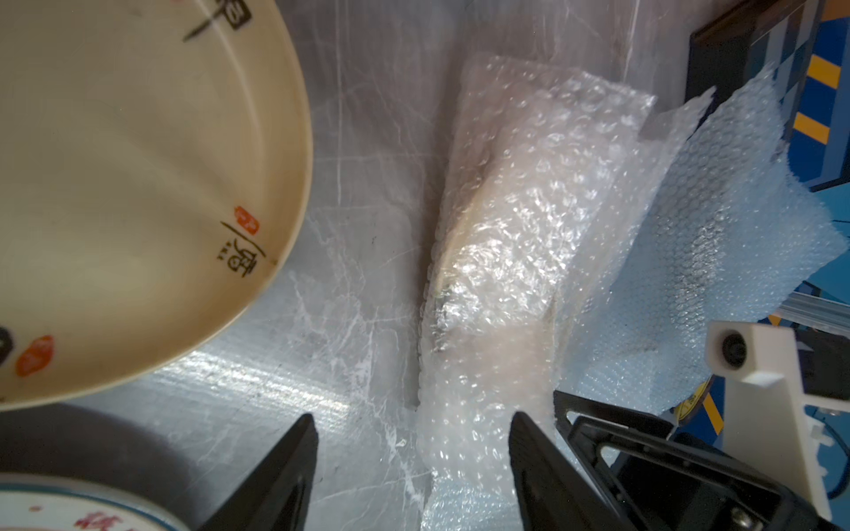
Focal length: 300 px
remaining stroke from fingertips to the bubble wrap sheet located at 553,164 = 87 millimetres
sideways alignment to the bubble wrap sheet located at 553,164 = right by 68 millimetres
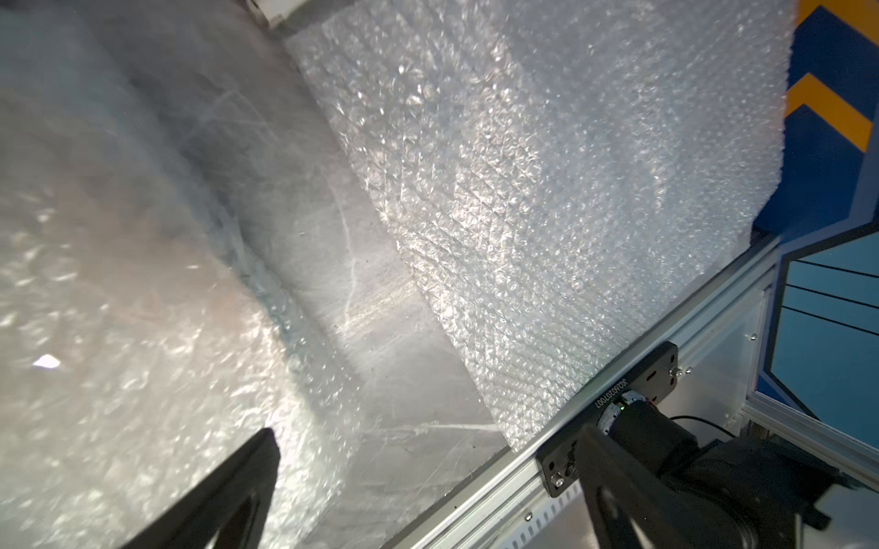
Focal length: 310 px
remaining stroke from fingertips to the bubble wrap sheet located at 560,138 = 145 millimetres
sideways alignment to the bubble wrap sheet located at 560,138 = right by 82 millimetres
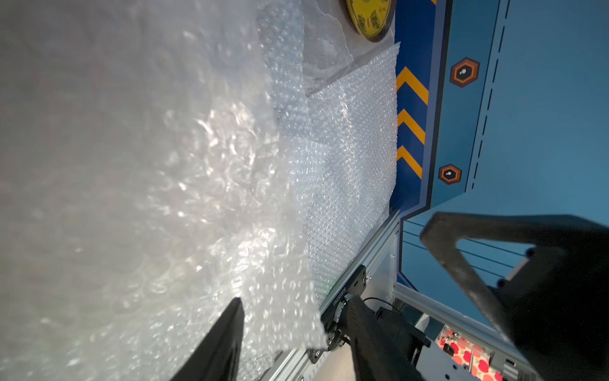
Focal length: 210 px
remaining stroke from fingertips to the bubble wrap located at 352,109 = 273 millimetres
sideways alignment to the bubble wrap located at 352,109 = right by 82 millimetres
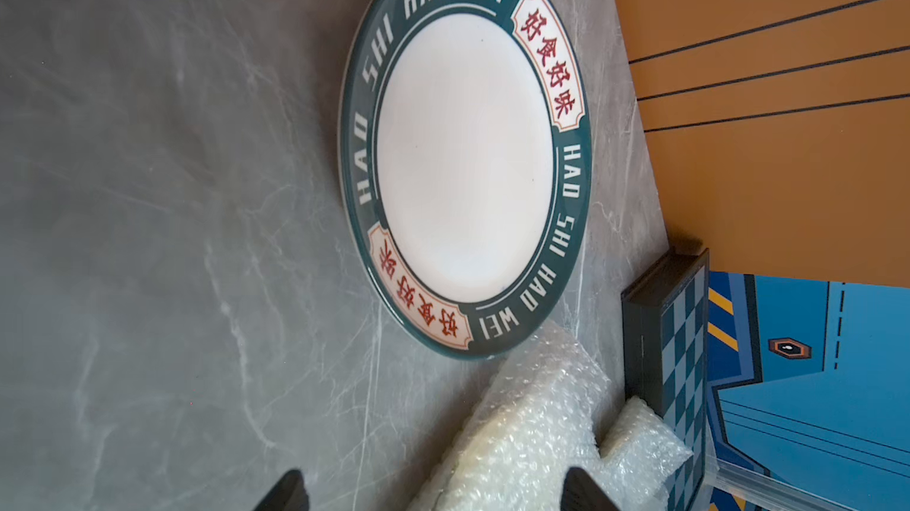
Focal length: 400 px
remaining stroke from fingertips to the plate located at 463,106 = 172 millimetres
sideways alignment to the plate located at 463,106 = right by 15 millimetres
